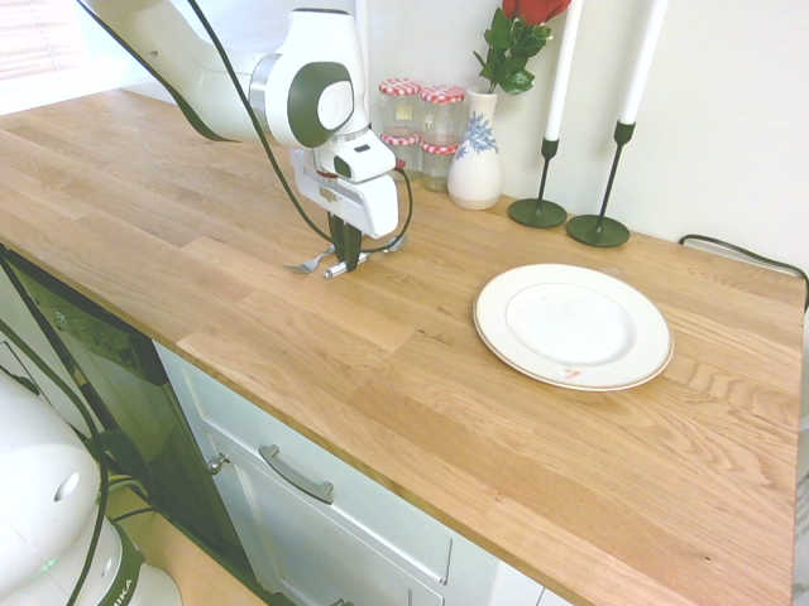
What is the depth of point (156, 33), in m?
0.440
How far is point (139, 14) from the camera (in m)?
0.374
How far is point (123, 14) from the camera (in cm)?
37.0
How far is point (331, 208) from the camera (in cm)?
69.5
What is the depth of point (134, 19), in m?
0.388
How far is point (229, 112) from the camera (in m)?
0.516
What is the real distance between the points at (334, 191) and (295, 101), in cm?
18.9
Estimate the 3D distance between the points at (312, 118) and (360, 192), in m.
0.124
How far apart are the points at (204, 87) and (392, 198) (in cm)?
24.0
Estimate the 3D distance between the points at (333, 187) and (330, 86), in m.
0.179
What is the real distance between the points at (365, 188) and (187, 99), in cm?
21.1
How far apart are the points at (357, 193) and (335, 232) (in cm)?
11.4
